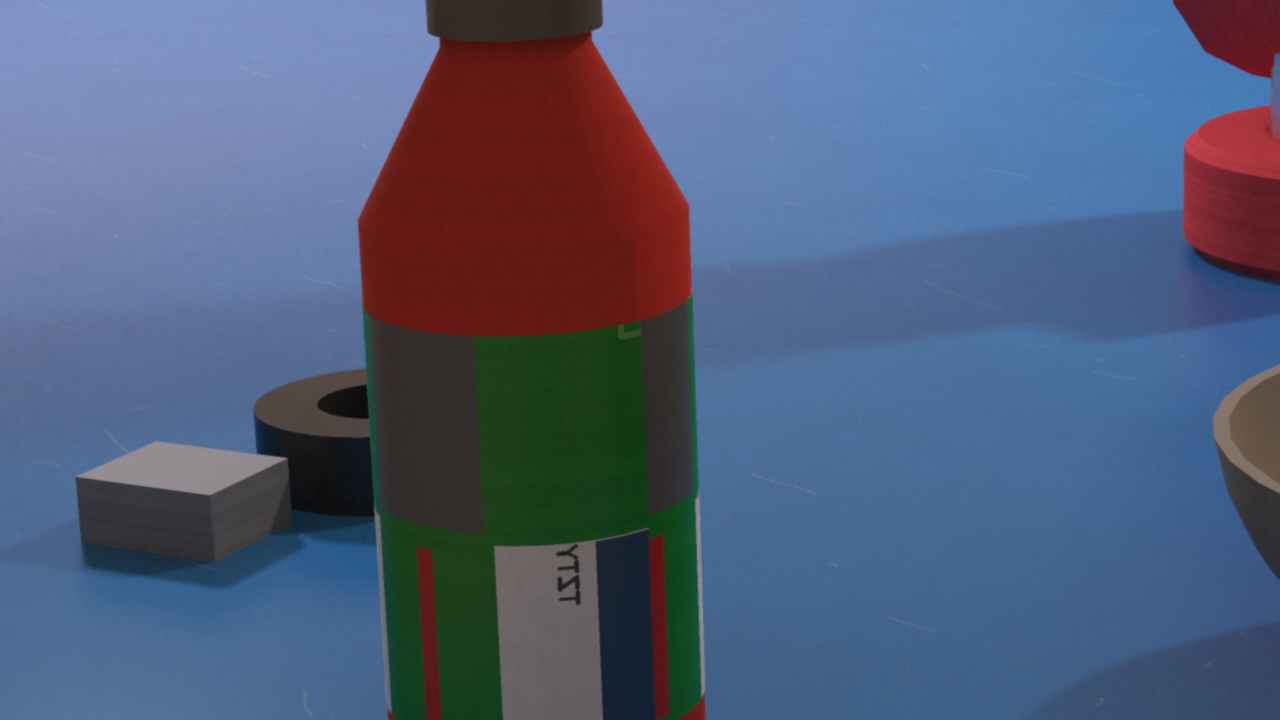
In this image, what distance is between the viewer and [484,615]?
1.716ft

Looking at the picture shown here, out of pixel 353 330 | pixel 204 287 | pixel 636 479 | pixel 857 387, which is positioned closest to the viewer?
pixel 636 479

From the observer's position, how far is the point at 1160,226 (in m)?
0.970

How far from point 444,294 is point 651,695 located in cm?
8.0

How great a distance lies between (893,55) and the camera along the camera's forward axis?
1304 millimetres

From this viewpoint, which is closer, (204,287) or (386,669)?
(386,669)

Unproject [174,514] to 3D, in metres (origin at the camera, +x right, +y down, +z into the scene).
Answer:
(-0.103, 0.034, 0.683)

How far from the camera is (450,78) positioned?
51.6 centimetres

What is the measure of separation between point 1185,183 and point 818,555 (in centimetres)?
30.7

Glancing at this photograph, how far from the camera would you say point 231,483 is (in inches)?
26.94

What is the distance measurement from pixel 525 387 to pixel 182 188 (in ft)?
1.947

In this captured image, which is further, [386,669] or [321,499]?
[321,499]

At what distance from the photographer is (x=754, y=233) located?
0.981 meters

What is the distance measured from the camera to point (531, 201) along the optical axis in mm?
507

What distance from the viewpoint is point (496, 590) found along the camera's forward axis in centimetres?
52.1

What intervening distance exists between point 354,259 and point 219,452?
0.863 ft

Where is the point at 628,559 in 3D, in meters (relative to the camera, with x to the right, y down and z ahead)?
(-0.002, 0.034, 0.524)
